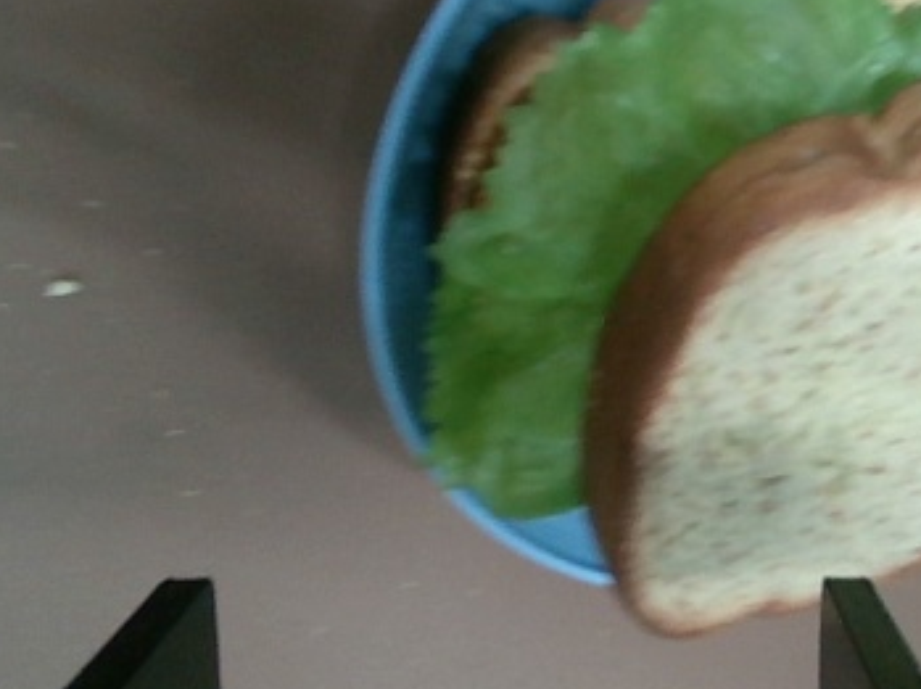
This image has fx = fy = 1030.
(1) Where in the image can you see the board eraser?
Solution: not in frame
